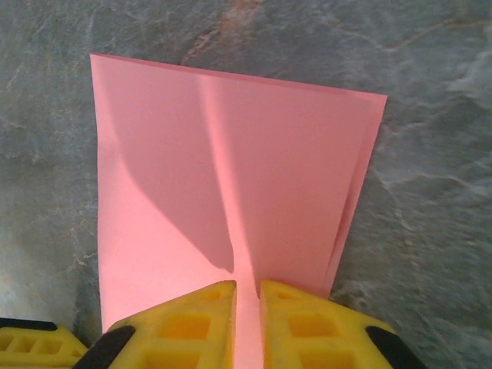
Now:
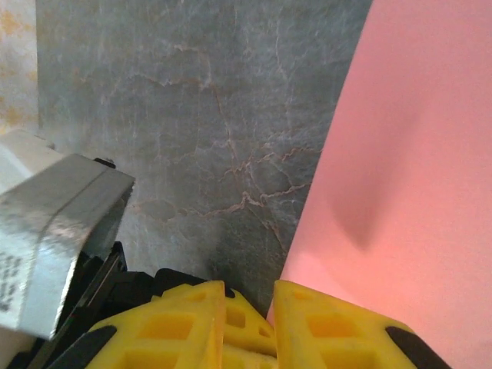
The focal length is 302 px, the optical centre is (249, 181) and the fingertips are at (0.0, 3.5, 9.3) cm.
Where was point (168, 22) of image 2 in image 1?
[3, 101]
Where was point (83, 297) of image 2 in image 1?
out of view
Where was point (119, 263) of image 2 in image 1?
out of view
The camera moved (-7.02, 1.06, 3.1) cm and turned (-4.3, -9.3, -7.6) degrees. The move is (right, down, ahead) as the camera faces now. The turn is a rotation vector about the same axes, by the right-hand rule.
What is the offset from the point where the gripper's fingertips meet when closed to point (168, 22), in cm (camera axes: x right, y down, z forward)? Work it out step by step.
In image 1: (3, 101)
Lens distortion: small
Corrected for the turn = (3, 101) rotated by (4.3, 9.3, 7.6) degrees = (83, 60)
Parallax in x = 83 − 168 = -85 px
Pixels from centre = 83 − 249 = -166 px
Depth = (focal length × move right − pixels from centre × move ahead) / parallax = (302 × (-7.02) − (-166) × 3.1) / (-85) = (-2120.04 − (-514.6)) / (-85) = -1605.44 / (-85) = 18.9 cm
Right of the camera = (x − centre x) × depth / focal length = (168 − 249) × 18.9 / 302 = -5.1 cm
Down from the camera = (y − centre y) × depth / focal length = (22 − 181) × 18.9 / 302 = -10.0 cm
From the fingertips = (right, down, depth) − fingertips = (-5.1, -10.0, 18.9) − (0.0, 3.5, 9.3) = (-5.1, -13.5, 9.6) cm
Between the fingers? no
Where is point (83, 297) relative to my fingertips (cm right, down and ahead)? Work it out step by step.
In image 1: out of view, so can't triangulate
Estimated depth ≈ 12.6 cm
Right of the camera = (x − centre x) × depth / focal length = (83 − 249) × 12.6 / 302 = -6.9 cm
Down from the camera = (y − centre y) × depth / focal length = (297 − 181) × 12.6 / 302 = 4.8 cm
From the fingertips = (right, down, depth) − fingertips = (-6.9, 4.8, 12.6) − (0.0, 3.5, 9.3) = (-6.9, 1.3, 3.3) cm
Between the fingers? no
